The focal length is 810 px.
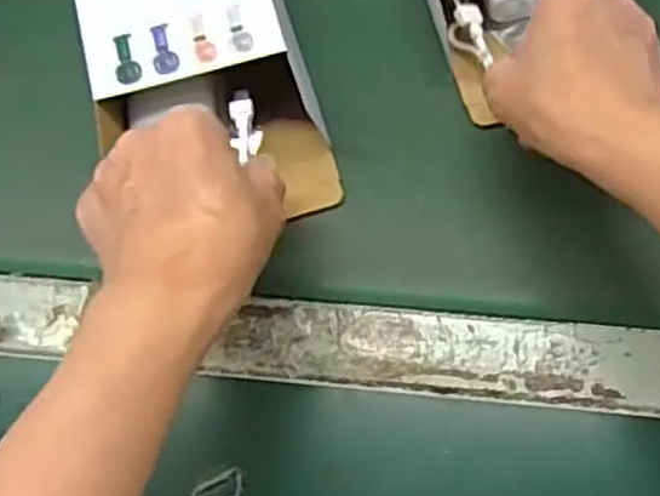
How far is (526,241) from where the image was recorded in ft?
1.344

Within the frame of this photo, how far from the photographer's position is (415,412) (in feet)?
1.210

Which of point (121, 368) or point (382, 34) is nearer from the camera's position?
point (121, 368)

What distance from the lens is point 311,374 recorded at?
389 millimetres

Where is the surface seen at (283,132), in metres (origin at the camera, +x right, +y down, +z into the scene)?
(-0.024, -0.062, 0.451)

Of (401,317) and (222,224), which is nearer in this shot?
(222,224)

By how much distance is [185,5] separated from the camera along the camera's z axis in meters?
0.432

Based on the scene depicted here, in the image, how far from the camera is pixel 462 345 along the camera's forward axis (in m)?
0.385

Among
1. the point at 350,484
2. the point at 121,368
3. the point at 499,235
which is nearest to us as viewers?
the point at 121,368

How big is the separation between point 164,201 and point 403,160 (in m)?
0.159

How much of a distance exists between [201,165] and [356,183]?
123mm

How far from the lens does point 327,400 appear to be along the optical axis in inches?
15.02

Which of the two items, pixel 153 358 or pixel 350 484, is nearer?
pixel 153 358

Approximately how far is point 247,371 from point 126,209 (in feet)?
0.348

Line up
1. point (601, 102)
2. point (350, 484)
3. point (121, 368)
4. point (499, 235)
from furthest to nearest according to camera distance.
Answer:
1. point (499, 235)
2. point (350, 484)
3. point (601, 102)
4. point (121, 368)

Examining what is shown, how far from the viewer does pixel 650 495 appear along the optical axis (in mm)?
338

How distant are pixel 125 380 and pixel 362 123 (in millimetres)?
228

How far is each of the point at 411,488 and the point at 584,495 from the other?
78 millimetres

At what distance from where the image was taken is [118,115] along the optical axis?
0.441 m

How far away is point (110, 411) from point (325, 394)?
0.449 feet

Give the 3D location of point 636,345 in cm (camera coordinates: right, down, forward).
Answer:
(14.6, 4.6, 37.0)

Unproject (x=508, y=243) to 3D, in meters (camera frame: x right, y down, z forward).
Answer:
(0.092, -0.003, 0.412)

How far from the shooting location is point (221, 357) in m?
0.400
